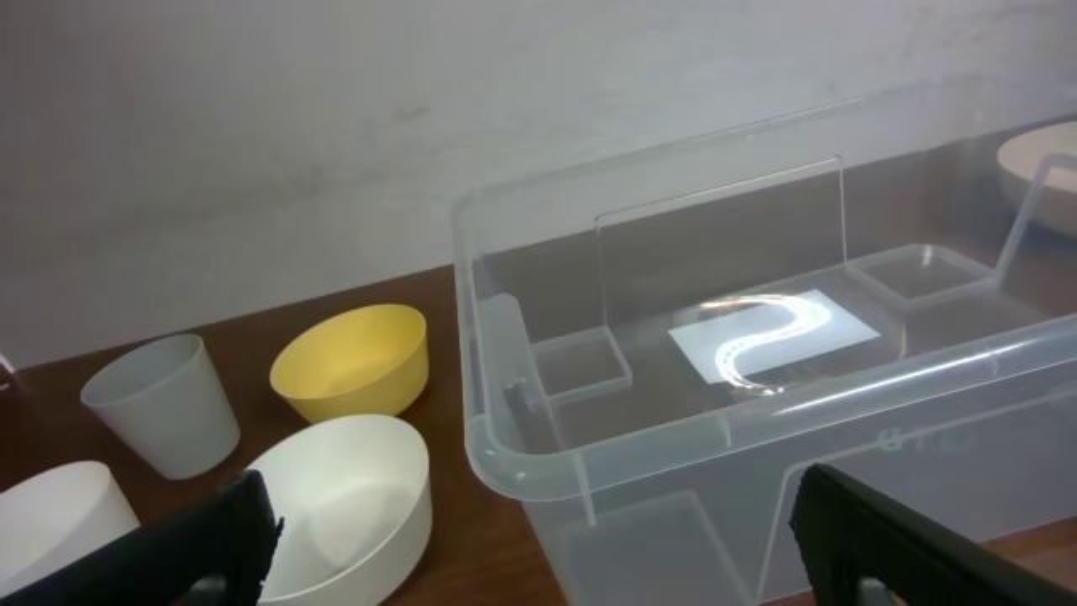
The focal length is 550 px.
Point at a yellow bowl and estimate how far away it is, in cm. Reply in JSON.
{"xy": [354, 364], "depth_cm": 44.7}
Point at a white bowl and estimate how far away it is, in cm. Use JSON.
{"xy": [345, 473], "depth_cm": 33.9}
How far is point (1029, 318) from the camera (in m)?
0.353
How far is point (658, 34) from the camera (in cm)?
55.0
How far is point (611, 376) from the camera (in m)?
0.391
